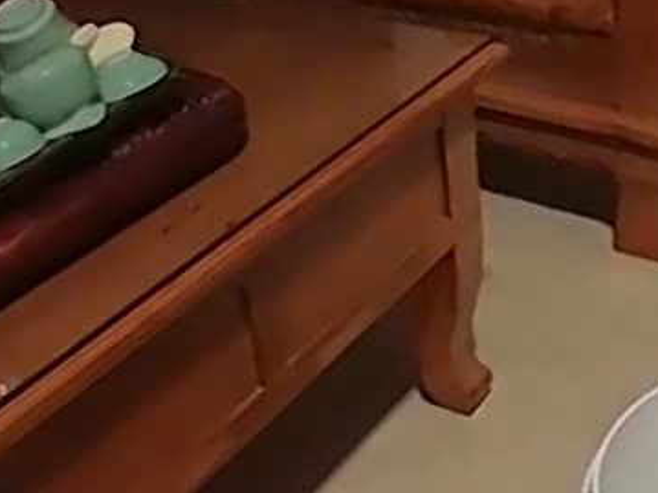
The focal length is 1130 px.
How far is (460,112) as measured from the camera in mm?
1199

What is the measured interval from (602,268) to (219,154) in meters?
0.779

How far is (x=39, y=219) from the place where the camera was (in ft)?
2.945

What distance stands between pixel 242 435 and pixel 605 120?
74.2 cm

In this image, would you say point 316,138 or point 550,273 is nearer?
point 316,138

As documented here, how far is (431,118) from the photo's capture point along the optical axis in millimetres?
1146

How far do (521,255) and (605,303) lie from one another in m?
0.138

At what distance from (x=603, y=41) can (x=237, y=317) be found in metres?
0.825

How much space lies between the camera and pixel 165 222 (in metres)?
0.940

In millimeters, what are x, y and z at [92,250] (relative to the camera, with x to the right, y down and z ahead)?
(-194, 3, 924)

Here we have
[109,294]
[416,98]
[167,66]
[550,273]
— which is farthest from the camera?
[550,273]

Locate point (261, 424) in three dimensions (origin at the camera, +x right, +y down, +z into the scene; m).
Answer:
(-0.062, 0.163, 1.039)

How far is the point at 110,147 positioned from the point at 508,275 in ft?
2.675

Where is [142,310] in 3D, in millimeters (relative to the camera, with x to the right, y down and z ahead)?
(-142, 49, 859)

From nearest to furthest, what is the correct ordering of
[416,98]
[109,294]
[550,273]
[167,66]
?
[109,294] → [167,66] → [416,98] → [550,273]

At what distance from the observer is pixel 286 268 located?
3.482ft

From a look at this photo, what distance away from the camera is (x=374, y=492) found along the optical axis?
1.383 meters

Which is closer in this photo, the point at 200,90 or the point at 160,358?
the point at 160,358

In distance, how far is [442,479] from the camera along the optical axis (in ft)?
4.728

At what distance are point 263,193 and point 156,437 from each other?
0.750ft

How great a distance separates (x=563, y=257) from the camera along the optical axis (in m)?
1.636

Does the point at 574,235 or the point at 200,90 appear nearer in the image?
the point at 200,90

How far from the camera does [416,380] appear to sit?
1405 millimetres
